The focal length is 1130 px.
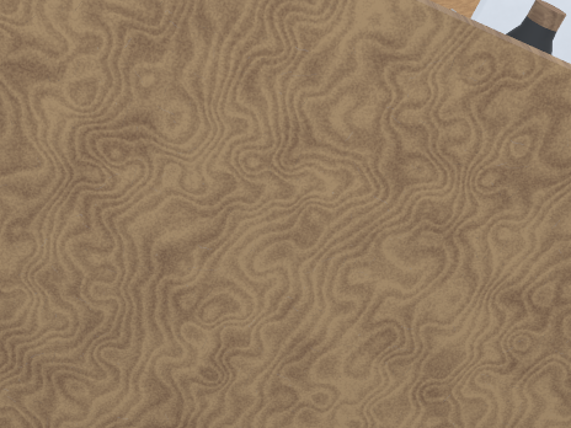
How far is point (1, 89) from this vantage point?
2.582 feet

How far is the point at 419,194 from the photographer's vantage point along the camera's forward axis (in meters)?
0.830

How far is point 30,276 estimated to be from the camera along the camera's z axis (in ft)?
2.799

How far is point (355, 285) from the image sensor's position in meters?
0.863

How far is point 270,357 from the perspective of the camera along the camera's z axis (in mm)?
889

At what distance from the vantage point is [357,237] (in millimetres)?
845
